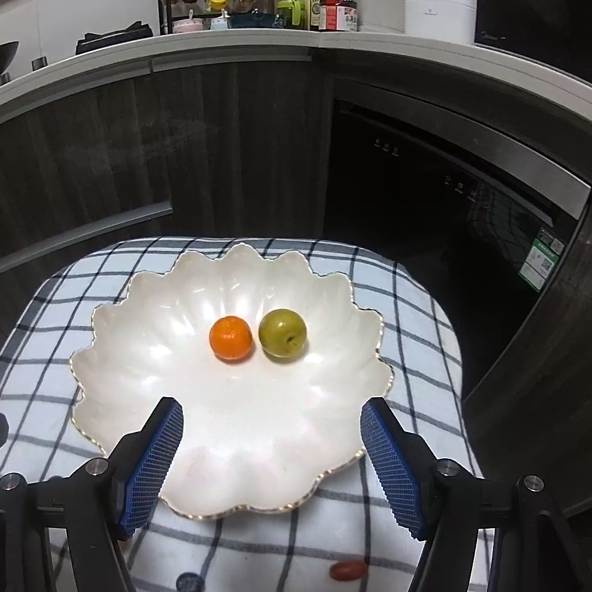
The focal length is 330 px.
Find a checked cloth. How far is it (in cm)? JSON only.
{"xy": [262, 568], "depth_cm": 19.5}
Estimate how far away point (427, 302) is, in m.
0.394
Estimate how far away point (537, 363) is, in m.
0.367
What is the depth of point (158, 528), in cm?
21.5
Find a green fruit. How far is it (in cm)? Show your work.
Pixel: (283, 332)
Opposite edges: (282, 308), (282, 358)
Size in the image = 358 - 308 = 50 px
True size ≈ 4.8 cm
Distance = focal length × true size / size in the image = 330 × 4.8 / 50 = 31.7 cm
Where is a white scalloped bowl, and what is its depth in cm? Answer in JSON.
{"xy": [268, 427], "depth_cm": 27.8}
